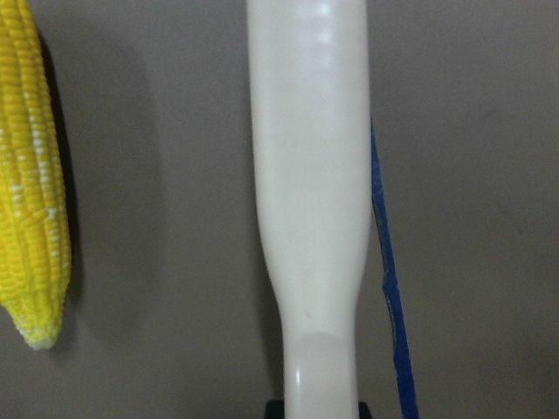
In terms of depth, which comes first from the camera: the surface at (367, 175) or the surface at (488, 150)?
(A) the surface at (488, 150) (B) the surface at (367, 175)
(B) the surface at (367, 175)
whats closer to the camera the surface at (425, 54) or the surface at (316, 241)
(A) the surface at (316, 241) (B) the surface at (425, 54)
(A) the surface at (316, 241)
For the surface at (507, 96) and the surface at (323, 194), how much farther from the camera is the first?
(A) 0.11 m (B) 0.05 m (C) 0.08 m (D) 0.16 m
(A) 0.11 m
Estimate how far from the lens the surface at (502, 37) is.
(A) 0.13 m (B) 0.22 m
(B) 0.22 m
